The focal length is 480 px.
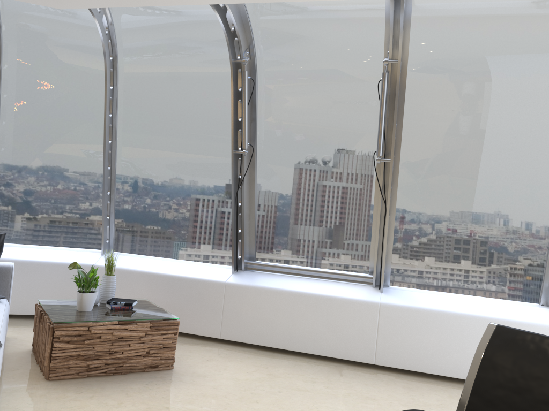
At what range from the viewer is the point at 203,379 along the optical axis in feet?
12.2

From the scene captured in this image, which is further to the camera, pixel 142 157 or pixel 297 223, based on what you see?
pixel 142 157

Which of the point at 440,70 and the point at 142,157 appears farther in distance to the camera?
the point at 142,157

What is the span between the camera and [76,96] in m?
5.21

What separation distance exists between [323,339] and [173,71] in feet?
10.3

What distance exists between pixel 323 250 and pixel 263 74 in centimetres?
192

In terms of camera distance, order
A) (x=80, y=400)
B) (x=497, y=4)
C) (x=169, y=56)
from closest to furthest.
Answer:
1. (x=80, y=400)
2. (x=497, y=4)
3. (x=169, y=56)

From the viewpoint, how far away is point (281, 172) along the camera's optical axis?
496 cm

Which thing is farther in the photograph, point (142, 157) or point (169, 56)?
point (142, 157)

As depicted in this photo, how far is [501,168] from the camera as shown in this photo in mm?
4380

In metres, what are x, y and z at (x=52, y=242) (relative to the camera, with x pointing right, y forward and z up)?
(-2.61, 5.59, -0.43)

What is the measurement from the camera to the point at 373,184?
4.73 meters

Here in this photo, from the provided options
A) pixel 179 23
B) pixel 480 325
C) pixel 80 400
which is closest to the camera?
pixel 80 400

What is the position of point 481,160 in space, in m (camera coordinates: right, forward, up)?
(1.92, 4.41, 0.42)

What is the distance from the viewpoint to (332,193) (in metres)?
4.87

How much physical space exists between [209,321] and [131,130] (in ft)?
7.53

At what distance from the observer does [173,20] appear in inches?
183

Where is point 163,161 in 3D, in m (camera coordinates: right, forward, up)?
(-1.24, 5.32, 0.49)

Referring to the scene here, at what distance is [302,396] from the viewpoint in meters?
3.56

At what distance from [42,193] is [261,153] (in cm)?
258

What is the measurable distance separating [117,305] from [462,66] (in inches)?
144

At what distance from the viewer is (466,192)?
4.51 m

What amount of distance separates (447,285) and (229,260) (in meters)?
2.33
